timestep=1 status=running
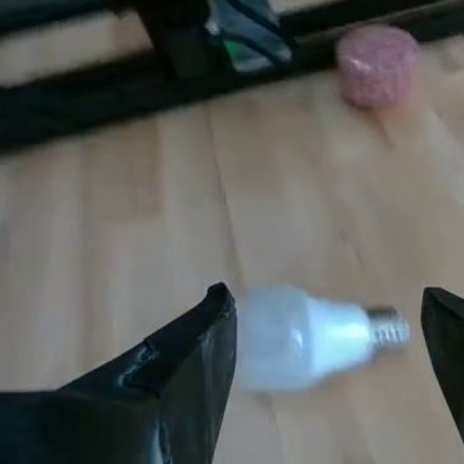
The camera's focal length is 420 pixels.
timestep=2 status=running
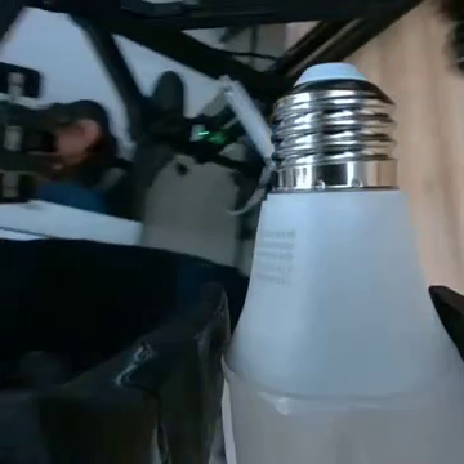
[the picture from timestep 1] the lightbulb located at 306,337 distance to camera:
199 mm.
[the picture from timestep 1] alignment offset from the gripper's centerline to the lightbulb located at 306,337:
Left 5 mm and down 60 mm.
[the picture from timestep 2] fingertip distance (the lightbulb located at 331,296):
31 mm.
